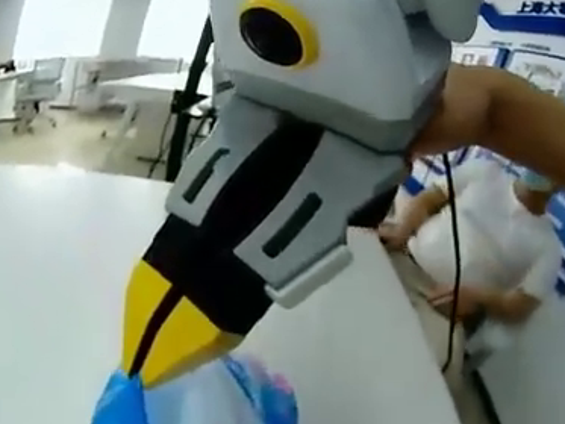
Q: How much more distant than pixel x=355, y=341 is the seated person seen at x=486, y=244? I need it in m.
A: roughly 0.501 metres
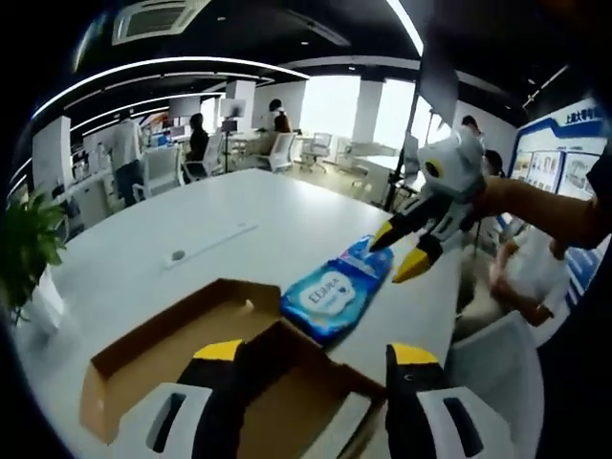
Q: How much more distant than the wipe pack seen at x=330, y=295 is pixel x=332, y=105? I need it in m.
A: roughly 3.607 metres
